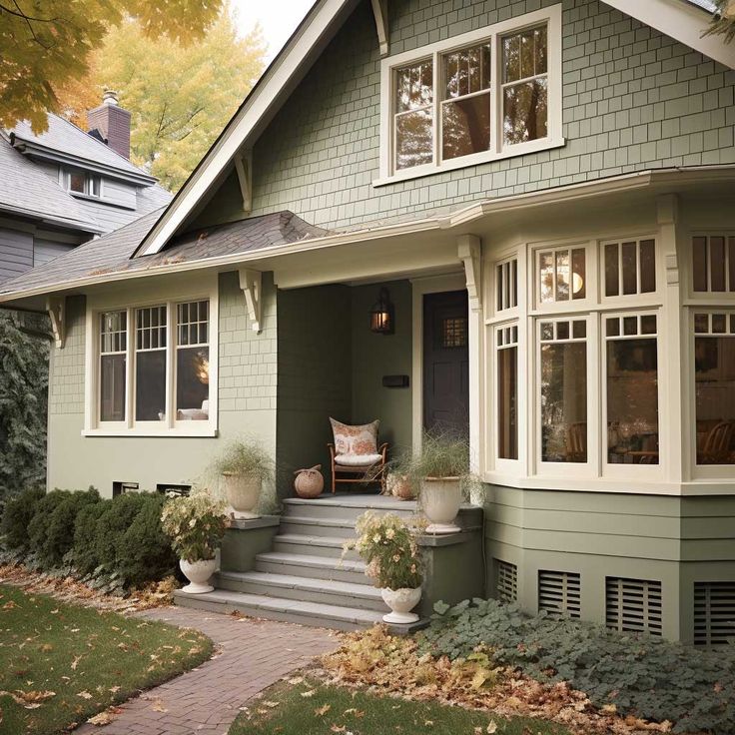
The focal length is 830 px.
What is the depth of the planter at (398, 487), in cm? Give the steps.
Endpoints: (385, 487), (415, 487)
True span: about 30.5 cm
Span in the image = 415 - 385 = 30 px
Depth = focal length * true span / span in the image = 830 * 30.5 / 30 = 843.8 cm
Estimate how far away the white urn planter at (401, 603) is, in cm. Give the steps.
Endpoints: (380, 592), (421, 592)
True span: about 33.5 cm
Span in the image = 421 - 380 = 41 px
Depth = focal length * true span / span in the image = 830 * 33.5 / 41 = 678.2 cm
